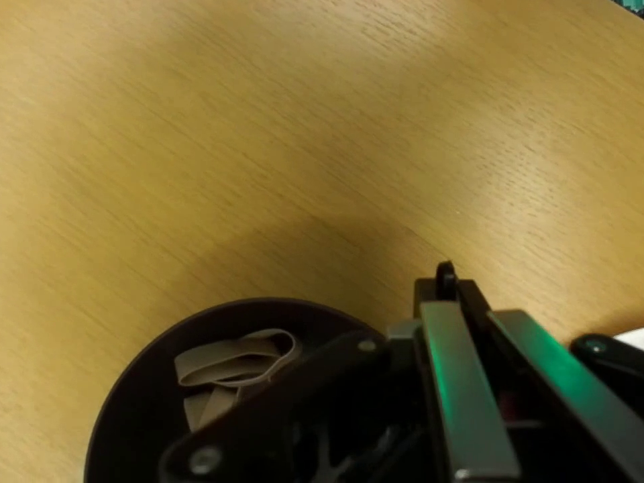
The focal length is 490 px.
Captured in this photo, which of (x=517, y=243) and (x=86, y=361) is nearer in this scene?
(x=517, y=243)

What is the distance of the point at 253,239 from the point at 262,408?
0.204 meters

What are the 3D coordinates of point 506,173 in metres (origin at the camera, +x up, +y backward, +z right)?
(0.040, -0.279, 0.107)

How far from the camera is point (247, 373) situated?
0.278 metres

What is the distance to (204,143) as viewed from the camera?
0.300m

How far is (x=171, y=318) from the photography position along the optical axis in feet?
0.976

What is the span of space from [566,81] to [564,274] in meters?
0.112

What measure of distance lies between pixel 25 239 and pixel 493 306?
281mm

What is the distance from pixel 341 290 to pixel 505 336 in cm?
16.8

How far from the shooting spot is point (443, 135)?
0.931 ft

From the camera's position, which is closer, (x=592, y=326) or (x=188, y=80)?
(x=592, y=326)

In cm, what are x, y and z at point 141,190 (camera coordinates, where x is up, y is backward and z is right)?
(3.1, -30.3, -10.7)

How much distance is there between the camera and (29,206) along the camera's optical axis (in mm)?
311

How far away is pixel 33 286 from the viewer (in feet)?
1.011

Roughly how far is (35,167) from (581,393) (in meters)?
0.321

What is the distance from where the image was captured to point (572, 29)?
277 mm

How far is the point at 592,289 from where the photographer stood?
10.66 inches

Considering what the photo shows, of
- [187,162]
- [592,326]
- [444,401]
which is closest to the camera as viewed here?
[444,401]

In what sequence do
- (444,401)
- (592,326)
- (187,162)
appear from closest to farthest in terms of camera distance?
1. (444,401)
2. (592,326)
3. (187,162)

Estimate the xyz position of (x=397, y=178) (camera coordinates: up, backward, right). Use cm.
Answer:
(3.7, -28.6, 4.4)

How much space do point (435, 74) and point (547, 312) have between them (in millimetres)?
153

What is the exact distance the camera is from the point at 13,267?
0.310 metres

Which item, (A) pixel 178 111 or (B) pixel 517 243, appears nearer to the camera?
(B) pixel 517 243
